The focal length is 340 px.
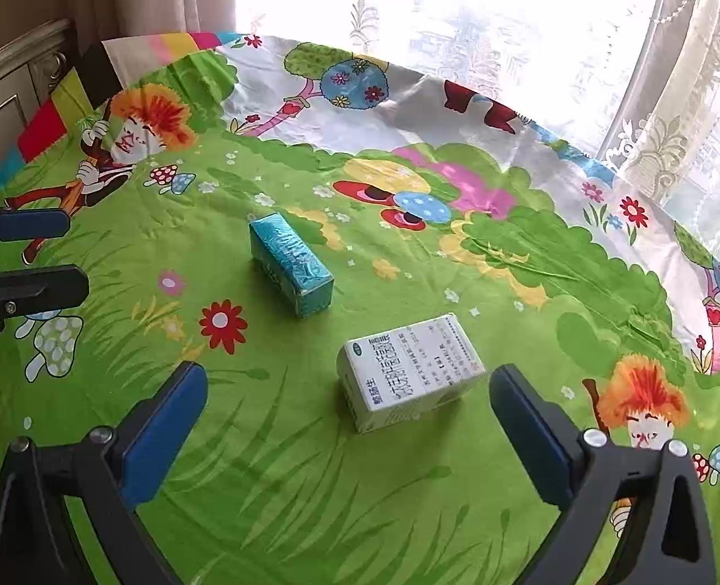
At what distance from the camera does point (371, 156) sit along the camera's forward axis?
350 mm

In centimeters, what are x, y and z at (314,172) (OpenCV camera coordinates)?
(-4.5, -11.8, 32.2)

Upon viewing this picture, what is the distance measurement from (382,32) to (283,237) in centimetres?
36.2

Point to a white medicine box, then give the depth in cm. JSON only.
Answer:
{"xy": [409, 370], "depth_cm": 16.6}

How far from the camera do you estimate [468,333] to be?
0.755ft

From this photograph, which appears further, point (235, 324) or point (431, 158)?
point (431, 158)

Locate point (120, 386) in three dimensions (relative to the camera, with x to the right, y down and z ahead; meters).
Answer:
(-0.152, 0.064, 0.174)

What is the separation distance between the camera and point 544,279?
26.9 cm

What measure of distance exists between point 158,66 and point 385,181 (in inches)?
12.86

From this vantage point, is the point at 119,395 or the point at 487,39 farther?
the point at 487,39

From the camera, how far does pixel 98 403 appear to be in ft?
0.536

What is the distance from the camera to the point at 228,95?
1.224ft

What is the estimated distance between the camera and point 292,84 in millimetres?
407

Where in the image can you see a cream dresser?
(0, 103)

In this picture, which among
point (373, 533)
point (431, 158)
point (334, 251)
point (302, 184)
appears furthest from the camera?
point (431, 158)

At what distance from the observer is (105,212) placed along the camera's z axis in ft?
0.855

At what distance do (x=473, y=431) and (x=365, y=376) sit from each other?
0.280 feet

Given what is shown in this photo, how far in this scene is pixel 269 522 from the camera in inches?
5.76

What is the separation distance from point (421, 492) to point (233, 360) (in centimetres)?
13.6

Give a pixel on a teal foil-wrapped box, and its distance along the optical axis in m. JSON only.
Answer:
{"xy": [292, 264], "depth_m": 0.208}

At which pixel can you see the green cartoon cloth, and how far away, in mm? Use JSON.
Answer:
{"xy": [289, 502], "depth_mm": 154}
